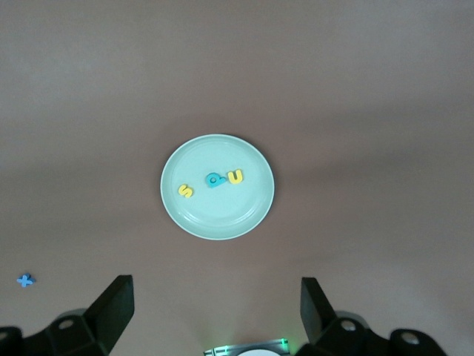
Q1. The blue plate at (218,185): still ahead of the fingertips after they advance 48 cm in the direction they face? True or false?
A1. false

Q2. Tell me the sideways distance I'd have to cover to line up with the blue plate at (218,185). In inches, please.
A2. Close to 0.9 in to the left.

